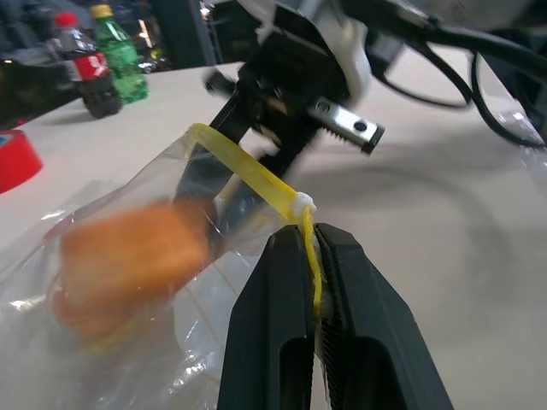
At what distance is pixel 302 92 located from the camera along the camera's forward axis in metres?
0.160

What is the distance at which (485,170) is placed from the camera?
9.46 inches

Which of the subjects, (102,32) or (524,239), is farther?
(102,32)

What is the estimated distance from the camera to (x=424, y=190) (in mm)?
235

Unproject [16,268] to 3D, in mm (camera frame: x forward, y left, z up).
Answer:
(247, 189, -43)

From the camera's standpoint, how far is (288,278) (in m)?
0.069

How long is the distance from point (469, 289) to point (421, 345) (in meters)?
0.126

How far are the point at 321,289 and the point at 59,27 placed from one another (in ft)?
1.994

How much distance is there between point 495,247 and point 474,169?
8.3 centimetres

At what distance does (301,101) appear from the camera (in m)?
0.160

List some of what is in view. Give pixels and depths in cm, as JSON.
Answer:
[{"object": "seal strip", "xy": [255, 175], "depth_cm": 13.2}]

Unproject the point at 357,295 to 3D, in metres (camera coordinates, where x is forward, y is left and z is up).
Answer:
(0.065, -0.016, -0.017)

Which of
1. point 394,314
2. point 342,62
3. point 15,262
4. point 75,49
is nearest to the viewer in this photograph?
point 394,314

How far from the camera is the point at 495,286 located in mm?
164

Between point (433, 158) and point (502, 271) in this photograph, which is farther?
point (433, 158)

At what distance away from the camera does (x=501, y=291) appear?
160 mm

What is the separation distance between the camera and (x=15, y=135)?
41.2cm

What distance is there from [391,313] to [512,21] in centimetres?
22.8
